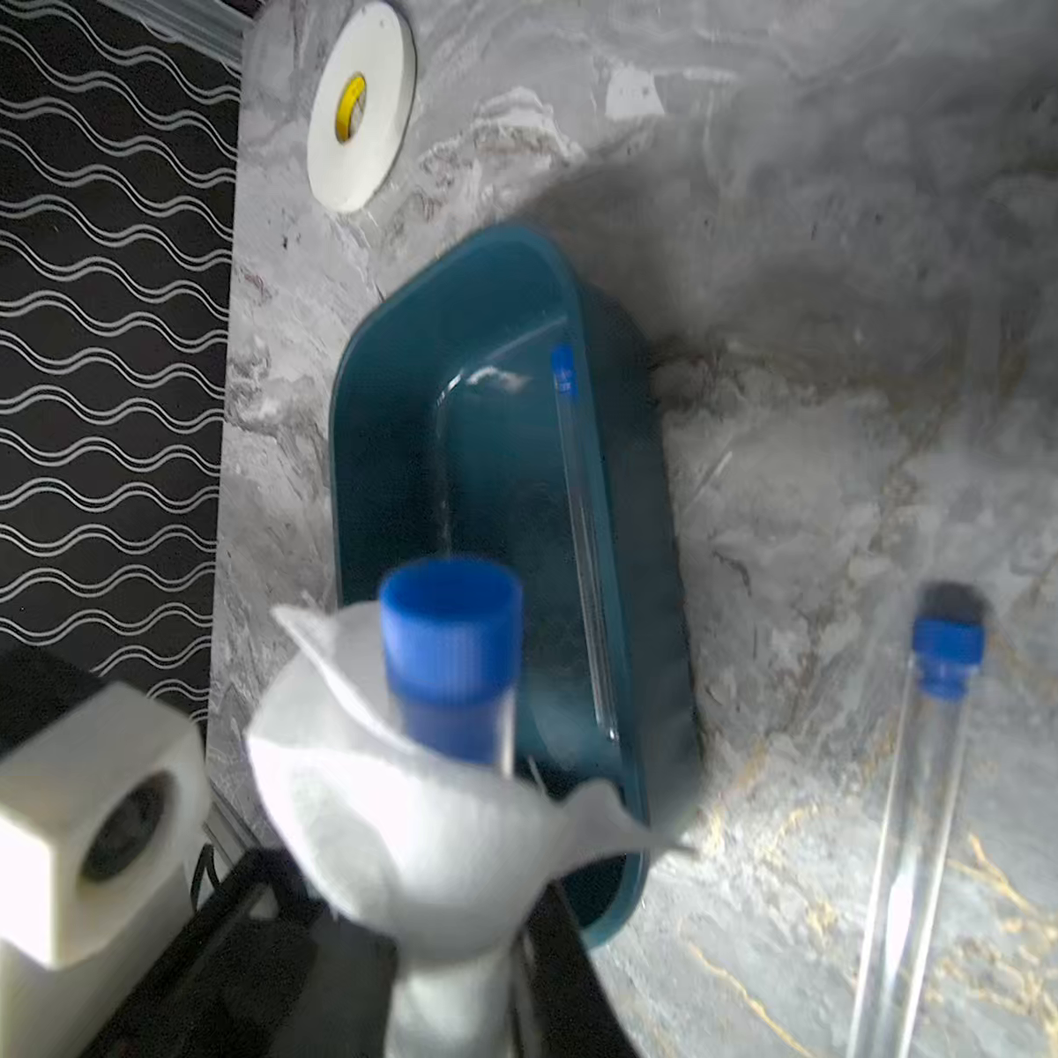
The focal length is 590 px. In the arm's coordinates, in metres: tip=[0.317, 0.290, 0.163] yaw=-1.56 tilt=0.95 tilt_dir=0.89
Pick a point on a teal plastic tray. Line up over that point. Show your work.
Teal plastic tray: pixel (442, 420)
Going straight down, the gripper lands at: (803, 709)
Error right in the image ≈ -0.178 m
Error up in the image ≈ 0.122 m
Image right, in the arm's axes = (cos(yaw), sin(yaw)) = (cos(-1.56), sin(-1.56)) = (0.011, -1.000)
Image up, in the arm's axes = (-sin(yaw), cos(yaw)) = (1.000, 0.011)
Move = error right × image right + error up × image up = -0.178 × (0.011, -1.000) + 0.122 × (1.000, 0.011) = (0.120, 0.179) m
Target = tip + move = (0.317, 0.290) + (0.120, 0.179) = (0.437, 0.469) m
Length of the move = √(0.120² + 0.179²) = 0.216 m
Lined up already (within 0.02 m)? 0.216 ≥ 0.02, so no
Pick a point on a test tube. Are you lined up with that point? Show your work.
Test tube: pixel (947, 644)
Going straight down, the gripper lands at: (803, 709)
Error right in the image ≈ 0.041 m
Error up in the image ≈ 0.025 m
Image right, in the arm's axes = (cos(yaw), sin(yaw)) = (cos(-1.56), sin(-1.56)) = (0.011, -1.000)
Image up, in the arm's axes = (-sin(yaw), cos(yaw)) = (1.000, 0.011)
Move = error right × image right + error up × image up = 0.041 × (0.011, -1.000) + 0.025 × (1.000, 0.011) = (0.025, -0.041) m
Target = tip + move = (0.317, 0.290) + (0.025, -0.041) = (0.342, 0.249) m
Length of the move = √(0.025² + (-0.041)²) = 0.048 m
Lined up (within 0.02 m)? 0.048 ≥ 0.02, so no
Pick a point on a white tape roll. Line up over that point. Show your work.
White tape roll: pixel (360, 115)
Going straight down, the gripper lands at: (803, 709)
Error right in the image ≈ -0.260 m
Error up in the image ≈ 0.335 m
Image right, in the arm's axes = (cos(yaw), sin(yaw)) = (cos(-1.56), sin(-1.56)) = (0.011, -1.000)
Image up, in the arm's axes = (-sin(yaw), cos(yaw)) = (1.000, 0.011)
Move = error right × image right + error up × image up = -0.260 × (0.011, -1.000) + 0.335 × (1.000, 0.011) = (0.332, 0.264) m
Target = tip + move = (0.317, 0.290) + (0.332, 0.264) = (0.649, 0.554) m
Length of the move = √(0.332² + 0.264²) = 0.424 m
Lined up already (within 0.02 m)? 0.424 ≥ 0.02, so no
